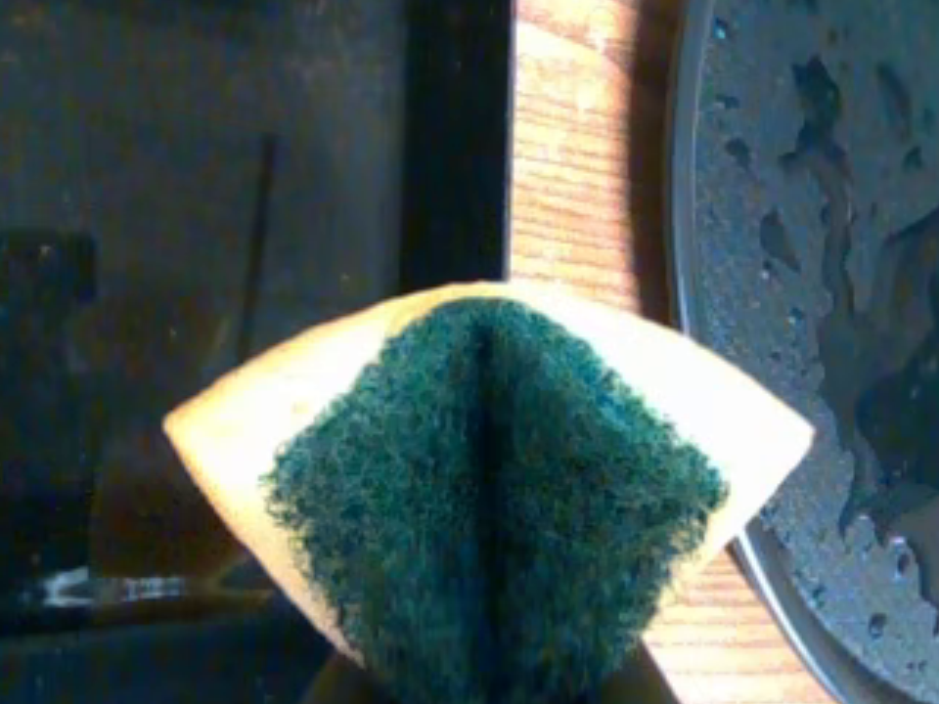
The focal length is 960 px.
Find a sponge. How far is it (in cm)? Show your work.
Position in the image: (482, 462)
Endpoints: (318, 624), (604, 310)
Size in the image = √((604 - 318)² + (624 - 310)²) = 425 px
Physical size ≈ 3.5 cm
Depth = focal length · physical size / size in the image = 960 · 3.5 / 425 = 7.9 cm
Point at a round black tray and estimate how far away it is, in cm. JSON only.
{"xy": [878, 168], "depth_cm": 27.5}
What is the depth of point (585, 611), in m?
0.069
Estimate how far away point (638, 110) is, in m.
0.243
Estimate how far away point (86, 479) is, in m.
0.180
